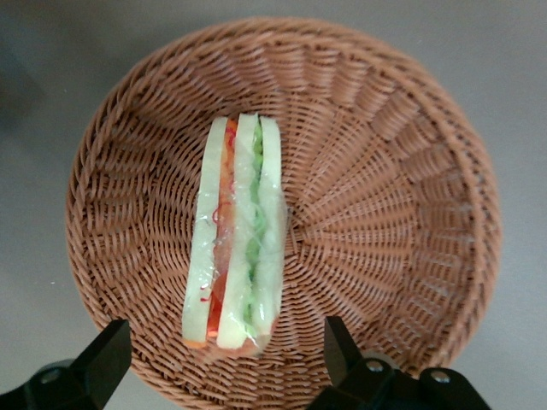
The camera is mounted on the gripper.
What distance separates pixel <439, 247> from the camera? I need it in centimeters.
23.7
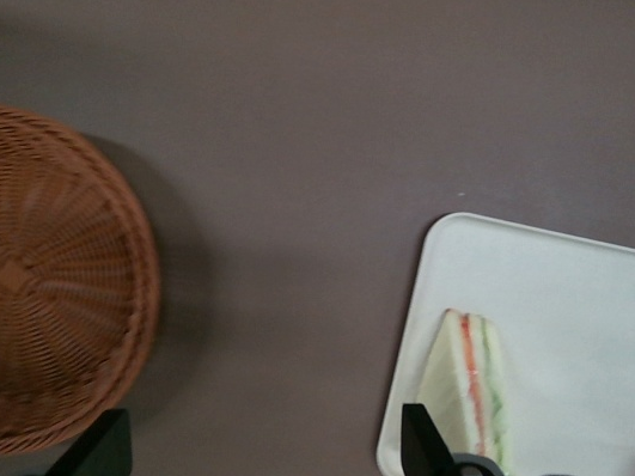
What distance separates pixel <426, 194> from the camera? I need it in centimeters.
42.5
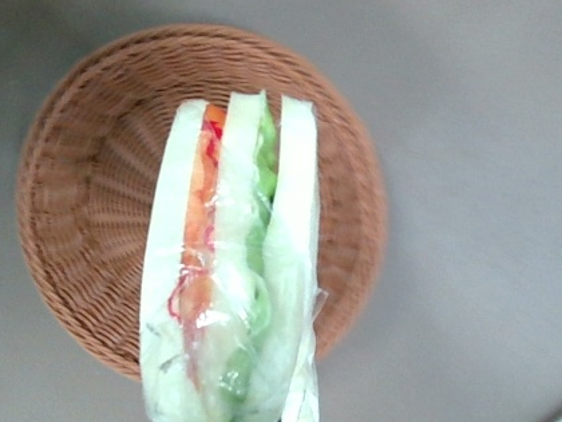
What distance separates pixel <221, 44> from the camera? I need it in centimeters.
39.3
